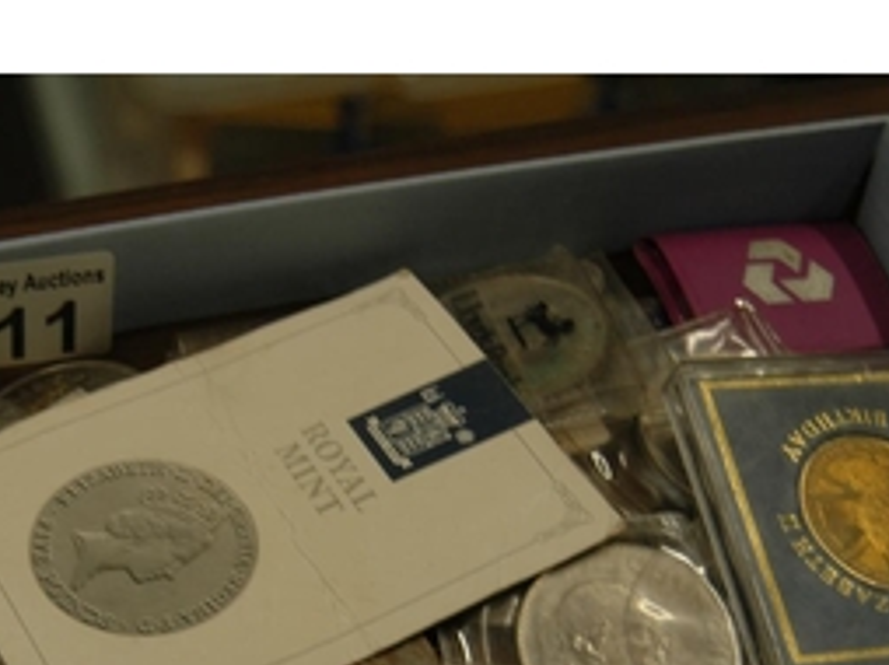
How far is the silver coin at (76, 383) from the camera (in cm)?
50.1
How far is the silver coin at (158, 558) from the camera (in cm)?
47.3
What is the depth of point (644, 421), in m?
0.497
